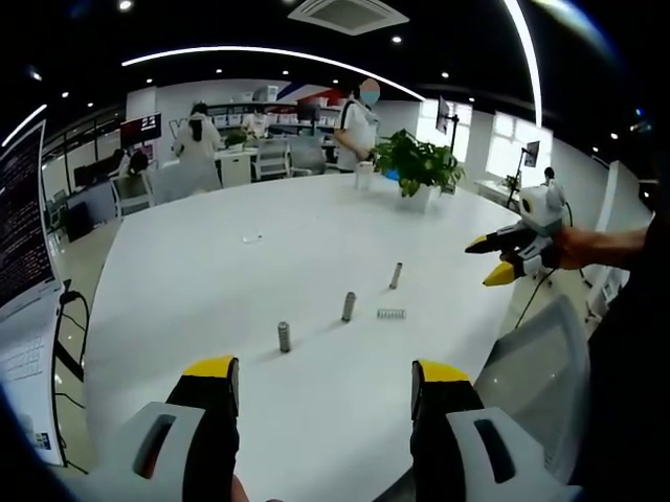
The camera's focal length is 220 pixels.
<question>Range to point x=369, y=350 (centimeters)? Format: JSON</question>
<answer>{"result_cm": 31.1}</answer>
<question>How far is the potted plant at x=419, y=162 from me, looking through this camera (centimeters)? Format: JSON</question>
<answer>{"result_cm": 73.7}</answer>
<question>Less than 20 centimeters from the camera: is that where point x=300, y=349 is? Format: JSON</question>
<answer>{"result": false}</answer>
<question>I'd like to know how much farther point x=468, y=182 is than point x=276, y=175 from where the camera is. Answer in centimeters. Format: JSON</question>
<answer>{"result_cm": 147.2}</answer>
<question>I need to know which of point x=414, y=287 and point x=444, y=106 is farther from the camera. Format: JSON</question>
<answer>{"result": "point x=444, y=106"}</answer>
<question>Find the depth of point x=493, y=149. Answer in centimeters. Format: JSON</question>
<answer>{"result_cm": 366.4}</answer>
